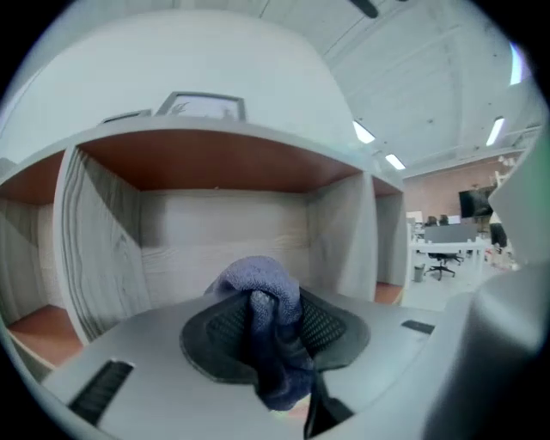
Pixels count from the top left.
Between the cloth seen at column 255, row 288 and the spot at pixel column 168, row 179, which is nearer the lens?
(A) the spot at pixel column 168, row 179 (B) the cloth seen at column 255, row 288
B
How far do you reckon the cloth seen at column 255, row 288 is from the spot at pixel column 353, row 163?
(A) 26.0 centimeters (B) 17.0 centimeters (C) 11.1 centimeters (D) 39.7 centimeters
B
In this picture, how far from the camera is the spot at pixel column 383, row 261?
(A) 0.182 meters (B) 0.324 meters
B
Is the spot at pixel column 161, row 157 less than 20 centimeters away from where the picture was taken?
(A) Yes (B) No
A
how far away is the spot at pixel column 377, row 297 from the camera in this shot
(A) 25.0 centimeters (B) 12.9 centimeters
A
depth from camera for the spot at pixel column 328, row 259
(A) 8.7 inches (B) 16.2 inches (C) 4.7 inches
A
